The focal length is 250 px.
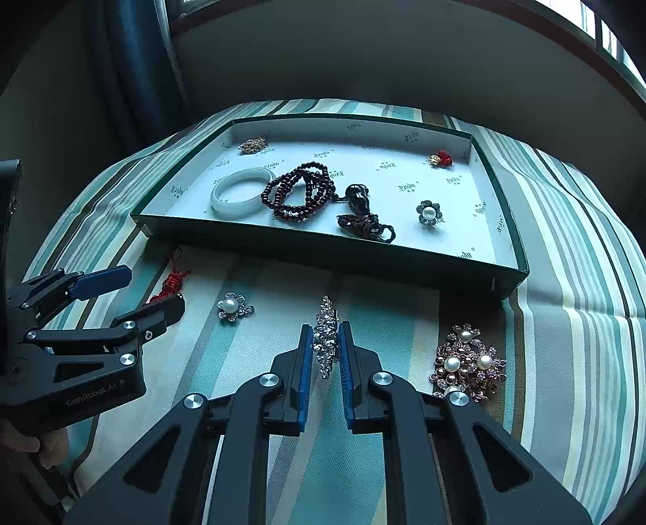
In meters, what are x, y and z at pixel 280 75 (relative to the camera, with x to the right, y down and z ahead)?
(-0.147, -0.623, 0.600)

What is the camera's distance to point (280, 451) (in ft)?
0.342

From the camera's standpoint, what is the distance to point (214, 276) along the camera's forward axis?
0.174 meters

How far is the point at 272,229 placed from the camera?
14.7 centimetres

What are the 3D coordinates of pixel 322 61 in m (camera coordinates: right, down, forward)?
(-0.011, -0.618, 0.538)

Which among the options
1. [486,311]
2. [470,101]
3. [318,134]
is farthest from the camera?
[470,101]

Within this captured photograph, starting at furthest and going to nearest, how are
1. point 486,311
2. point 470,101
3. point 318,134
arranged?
point 470,101 > point 318,134 > point 486,311

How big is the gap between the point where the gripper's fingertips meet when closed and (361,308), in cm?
3.3

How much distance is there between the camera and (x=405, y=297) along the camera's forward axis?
0.504 feet

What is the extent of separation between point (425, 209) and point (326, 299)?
110mm

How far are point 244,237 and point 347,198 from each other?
9.3cm

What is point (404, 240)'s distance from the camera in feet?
0.591

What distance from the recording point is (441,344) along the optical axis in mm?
133

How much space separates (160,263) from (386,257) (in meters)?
0.190

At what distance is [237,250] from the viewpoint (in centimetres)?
17.9

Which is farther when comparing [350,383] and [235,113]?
[235,113]

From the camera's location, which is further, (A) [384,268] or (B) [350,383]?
(A) [384,268]

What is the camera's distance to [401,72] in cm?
50.9

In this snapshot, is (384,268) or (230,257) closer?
(384,268)

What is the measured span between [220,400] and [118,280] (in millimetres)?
156

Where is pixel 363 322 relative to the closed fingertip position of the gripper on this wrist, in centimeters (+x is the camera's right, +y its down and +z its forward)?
(2.1, -0.5, 1.7)

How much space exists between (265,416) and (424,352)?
102 mm

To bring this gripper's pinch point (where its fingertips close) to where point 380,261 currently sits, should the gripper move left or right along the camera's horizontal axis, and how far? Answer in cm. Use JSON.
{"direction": "right", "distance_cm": 3.2}

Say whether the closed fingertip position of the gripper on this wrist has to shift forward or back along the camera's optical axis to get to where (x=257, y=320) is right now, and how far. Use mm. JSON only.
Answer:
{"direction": "forward", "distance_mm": 22}

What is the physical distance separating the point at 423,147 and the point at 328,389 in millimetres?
282

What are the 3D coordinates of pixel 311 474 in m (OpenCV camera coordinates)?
(-0.007, 0.106, 0.096)

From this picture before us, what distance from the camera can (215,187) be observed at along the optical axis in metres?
0.222
